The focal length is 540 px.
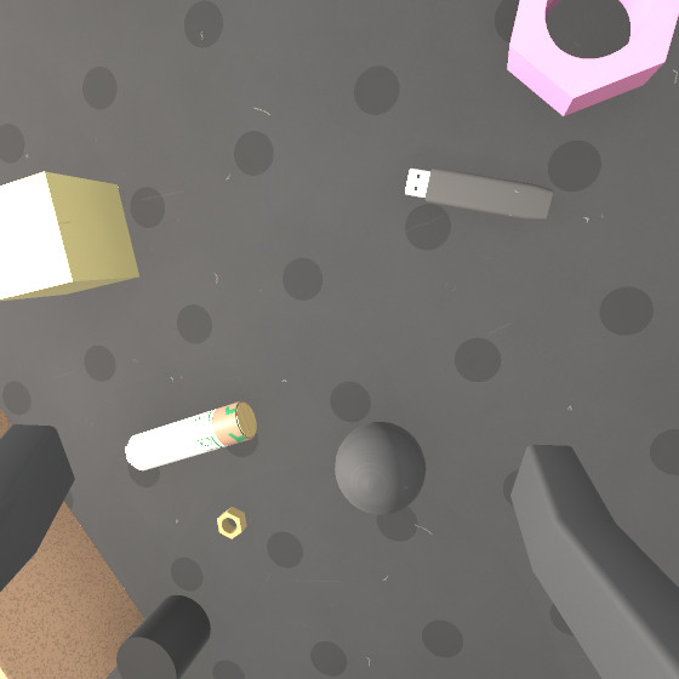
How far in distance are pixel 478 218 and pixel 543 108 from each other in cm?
3.7

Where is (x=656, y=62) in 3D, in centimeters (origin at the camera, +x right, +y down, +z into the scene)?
(8.0, -7.0, 13.8)

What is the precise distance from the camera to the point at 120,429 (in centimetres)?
22.3

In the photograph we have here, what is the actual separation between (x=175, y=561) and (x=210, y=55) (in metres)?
0.20

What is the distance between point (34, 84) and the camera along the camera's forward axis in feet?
0.68

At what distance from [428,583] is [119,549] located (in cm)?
13.1

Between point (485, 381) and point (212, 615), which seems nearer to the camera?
point (485, 381)

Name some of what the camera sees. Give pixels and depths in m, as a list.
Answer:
- battery (192, 437): 0.197 m
- ball (380, 468): 0.165 m
- plug (480, 193): 0.167 m
- cap (165, 640): 0.203 m
- nut (227, 526): 0.213 m
- block (62, 237): 0.175 m

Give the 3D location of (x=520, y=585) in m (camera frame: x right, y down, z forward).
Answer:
(0.063, 0.085, 0.189)

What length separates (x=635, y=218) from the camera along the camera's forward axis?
162 millimetres

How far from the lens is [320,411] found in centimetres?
19.8

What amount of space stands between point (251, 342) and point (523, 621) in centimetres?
13.8

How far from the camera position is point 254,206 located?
0.633 ft

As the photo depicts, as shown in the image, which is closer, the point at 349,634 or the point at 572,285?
the point at 572,285

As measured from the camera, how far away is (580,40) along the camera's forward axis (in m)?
0.16

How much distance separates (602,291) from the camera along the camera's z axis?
6.60 inches

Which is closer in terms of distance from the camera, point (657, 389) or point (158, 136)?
point (657, 389)

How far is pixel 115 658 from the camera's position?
213mm
